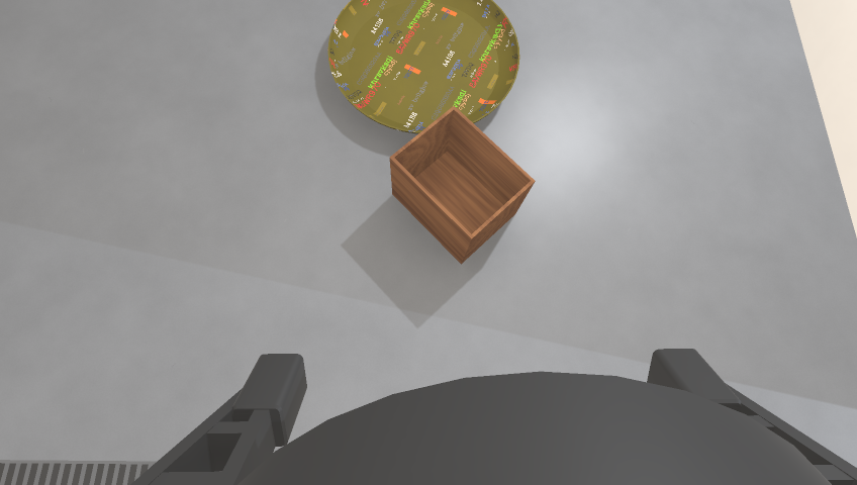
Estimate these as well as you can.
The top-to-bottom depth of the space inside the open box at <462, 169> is 55 mm.
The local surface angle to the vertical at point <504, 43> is 47°.
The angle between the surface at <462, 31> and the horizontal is 0°.
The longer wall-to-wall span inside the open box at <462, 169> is 69 mm.
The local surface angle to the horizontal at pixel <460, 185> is 0°.
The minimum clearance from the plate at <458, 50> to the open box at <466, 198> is 4 mm.
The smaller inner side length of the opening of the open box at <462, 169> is 52 mm.
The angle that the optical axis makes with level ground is 72°.
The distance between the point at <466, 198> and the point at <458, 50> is 131 mm.
